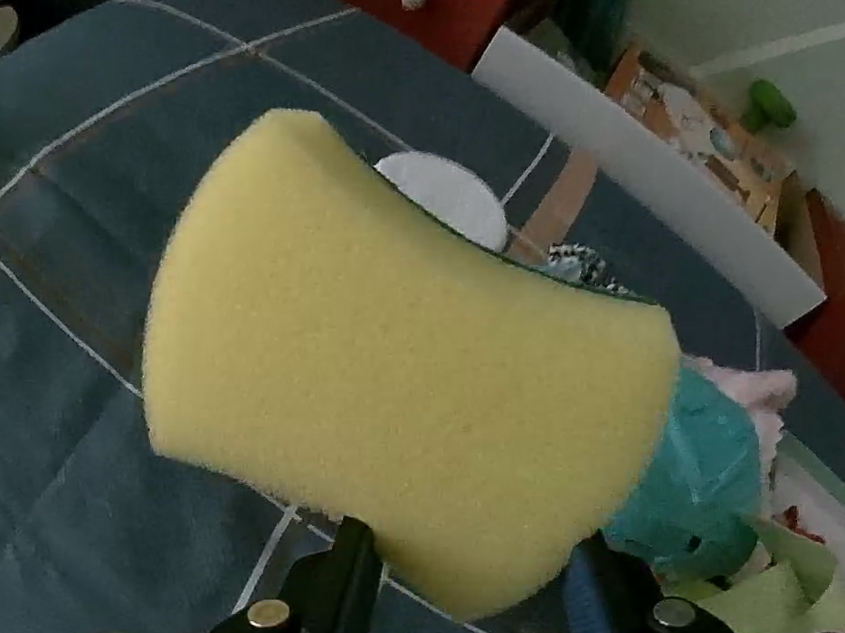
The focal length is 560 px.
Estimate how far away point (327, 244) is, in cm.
8.5
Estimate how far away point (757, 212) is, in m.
0.516
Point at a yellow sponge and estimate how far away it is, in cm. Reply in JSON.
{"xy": [402, 344], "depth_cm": 8.9}
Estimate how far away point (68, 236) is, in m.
0.200
